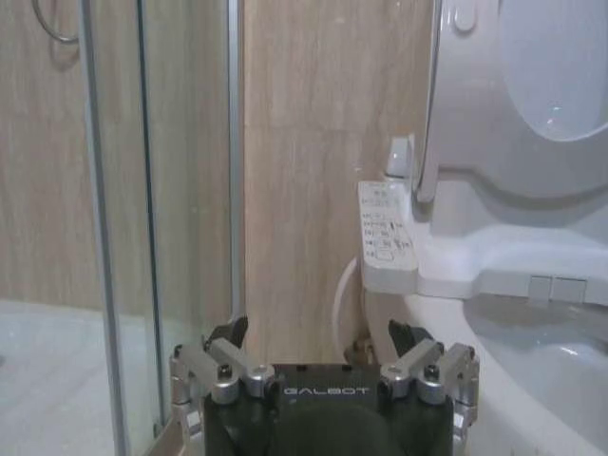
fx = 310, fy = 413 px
How far does point (469, 307) lie from the point of view of this shot? Use inches. 18.4
Is point (133, 141) less than 30 inches out from the lens? yes
depth check: point (403, 47) vs point (21, 127), which is farther point (21, 127)
